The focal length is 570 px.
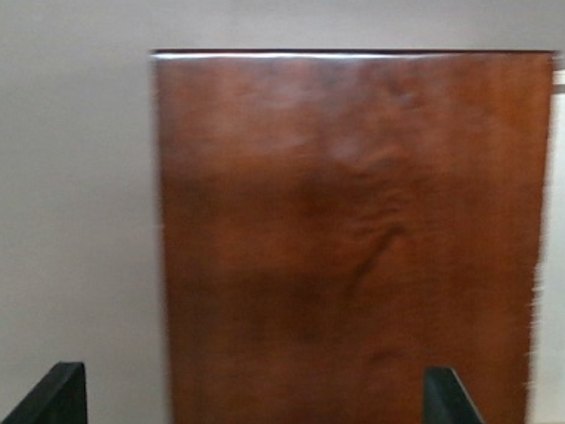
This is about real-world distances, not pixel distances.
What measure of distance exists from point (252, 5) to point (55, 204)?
0.281 m

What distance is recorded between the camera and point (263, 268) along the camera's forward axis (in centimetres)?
38.3

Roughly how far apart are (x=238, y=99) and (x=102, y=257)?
31.3 cm

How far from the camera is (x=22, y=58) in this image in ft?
1.782

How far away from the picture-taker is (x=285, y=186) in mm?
369

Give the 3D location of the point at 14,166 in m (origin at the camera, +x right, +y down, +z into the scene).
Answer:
(-0.268, -0.046, 0.571)

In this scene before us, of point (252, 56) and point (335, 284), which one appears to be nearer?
point (252, 56)

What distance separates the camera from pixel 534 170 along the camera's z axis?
1.202 feet

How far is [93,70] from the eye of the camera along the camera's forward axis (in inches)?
21.55

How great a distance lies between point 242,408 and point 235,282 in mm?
93

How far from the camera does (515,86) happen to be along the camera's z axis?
0.352 metres

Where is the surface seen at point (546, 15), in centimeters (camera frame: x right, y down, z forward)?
(25.9, -19.2, 53.9)

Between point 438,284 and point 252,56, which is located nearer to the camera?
point 252,56

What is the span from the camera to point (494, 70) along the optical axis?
0.349 metres

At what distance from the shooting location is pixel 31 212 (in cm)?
58.4

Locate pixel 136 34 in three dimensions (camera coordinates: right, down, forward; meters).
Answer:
(-0.141, -0.170, 0.539)

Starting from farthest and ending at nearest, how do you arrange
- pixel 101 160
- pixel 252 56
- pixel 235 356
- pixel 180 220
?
pixel 101 160
pixel 235 356
pixel 180 220
pixel 252 56

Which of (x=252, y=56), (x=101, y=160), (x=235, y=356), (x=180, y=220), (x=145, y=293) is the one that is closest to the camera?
(x=252, y=56)

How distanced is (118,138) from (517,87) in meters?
0.377

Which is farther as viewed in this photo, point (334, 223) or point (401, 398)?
point (401, 398)

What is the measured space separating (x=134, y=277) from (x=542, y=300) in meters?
0.392

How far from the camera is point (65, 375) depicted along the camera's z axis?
146 mm

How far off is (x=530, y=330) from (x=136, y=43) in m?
0.421
